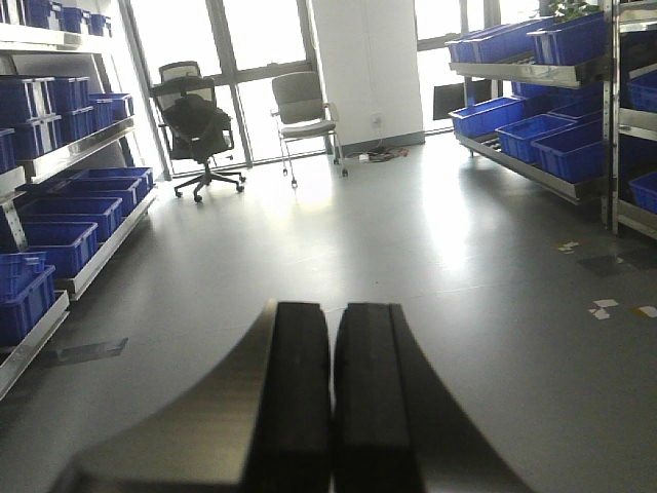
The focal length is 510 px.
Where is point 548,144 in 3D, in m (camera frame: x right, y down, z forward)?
(1.205, -0.411, 2.674)

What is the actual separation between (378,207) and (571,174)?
1.177m

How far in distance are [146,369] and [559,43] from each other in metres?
2.185

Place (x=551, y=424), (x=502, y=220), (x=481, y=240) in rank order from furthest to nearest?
(x=502, y=220), (x=481, y=240), (x=551, y=424)

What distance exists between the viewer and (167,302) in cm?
239.0

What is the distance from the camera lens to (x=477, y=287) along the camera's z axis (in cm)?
207.4

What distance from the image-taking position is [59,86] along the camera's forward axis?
2.469m

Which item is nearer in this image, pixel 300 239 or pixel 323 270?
pixel 323 270

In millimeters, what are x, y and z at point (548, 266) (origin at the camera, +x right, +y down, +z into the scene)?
(971, 184, 2153)

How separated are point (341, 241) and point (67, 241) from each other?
1394 millimetres

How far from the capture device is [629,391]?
140.0cm

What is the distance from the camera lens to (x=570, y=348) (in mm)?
1616

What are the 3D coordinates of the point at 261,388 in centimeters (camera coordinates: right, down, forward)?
(-0.9, 2.7, 8.3)

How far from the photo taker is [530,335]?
1.716m

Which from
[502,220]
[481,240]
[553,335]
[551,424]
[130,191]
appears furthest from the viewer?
[130,191]

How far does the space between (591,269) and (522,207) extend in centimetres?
82.1

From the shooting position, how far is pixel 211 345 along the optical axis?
1948mm

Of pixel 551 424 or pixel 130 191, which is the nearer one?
pixel 551 424

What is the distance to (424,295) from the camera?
2.082 metres

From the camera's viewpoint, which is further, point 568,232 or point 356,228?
point 356,228

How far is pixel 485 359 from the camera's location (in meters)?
1.625

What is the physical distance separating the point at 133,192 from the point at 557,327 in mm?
2564

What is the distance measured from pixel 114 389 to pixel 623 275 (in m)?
1.935
